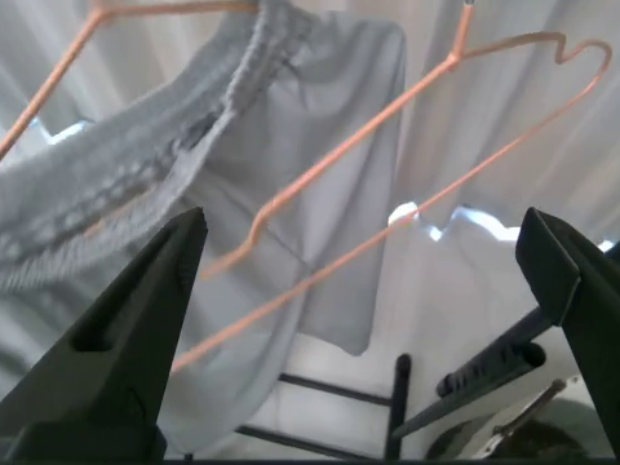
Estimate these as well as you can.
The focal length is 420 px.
In camera coordinates, the spot at [348, 413] has a depth of 105 cm.
From the viewpoint of this photo, the spot at [385, 131] is 37 cm away.
Going straight from the spot at [279, 349] to the spot at [385, 131] covers 39 cm.
Along the camera's viewing axis, the spot at [575, 138] is 95 cm out.
In camera coordinates, the spot at [337, 284] has a depth of 62 cm.
Measured in 3D, the distance from the spot at [521, 72] to the spot at [348, 413] is 89 cm.
Judging by eye, the spot at [279, 349] is 63 cm from the camera.
Straight-line distance, the spot at [446, 199] to the spot at [575, 138]: 37 cm.
